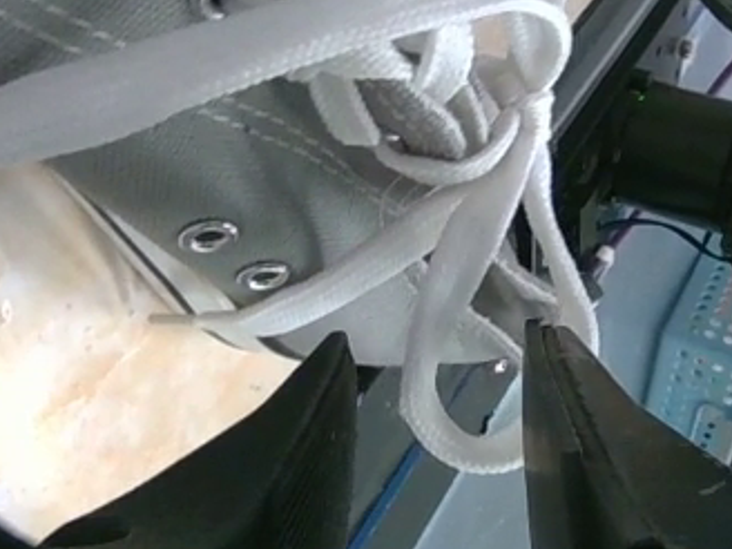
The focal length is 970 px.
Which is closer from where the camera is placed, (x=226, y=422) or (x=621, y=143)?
(x=226, y=422)

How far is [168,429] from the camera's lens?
0.235 meters

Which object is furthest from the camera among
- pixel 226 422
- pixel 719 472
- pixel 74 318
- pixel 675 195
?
pixel 675 195

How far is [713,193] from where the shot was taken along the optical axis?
423 millimetres

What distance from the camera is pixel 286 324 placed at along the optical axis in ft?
0.557

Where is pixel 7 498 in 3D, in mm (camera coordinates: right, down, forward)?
(-69, 43, 195)

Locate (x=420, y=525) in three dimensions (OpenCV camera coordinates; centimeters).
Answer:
(2.4, 10.5, 41.1)

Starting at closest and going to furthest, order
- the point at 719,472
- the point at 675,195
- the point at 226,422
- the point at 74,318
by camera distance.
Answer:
the point at 719,472 < the point at 74,318 < the point at 226,422 < the point at 675,195

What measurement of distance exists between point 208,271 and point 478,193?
0.149 feet

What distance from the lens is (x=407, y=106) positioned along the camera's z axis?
0.127m

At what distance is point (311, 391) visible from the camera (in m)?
0.115

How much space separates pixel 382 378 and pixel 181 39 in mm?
240

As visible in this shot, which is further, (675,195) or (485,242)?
(675,195)

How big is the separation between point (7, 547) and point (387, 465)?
0.330 meters

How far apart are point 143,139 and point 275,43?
3.0 centimetres

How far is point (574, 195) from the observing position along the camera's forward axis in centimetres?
42.8

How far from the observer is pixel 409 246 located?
0.150 meters

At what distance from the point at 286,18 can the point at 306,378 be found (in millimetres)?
44

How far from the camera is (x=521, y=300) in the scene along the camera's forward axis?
16.2 centimetres

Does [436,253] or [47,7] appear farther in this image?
[436,253]

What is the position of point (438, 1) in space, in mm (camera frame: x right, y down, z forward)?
(9, -32, 112)

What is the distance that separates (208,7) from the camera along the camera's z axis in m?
0.122

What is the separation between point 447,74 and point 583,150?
0.313 metres
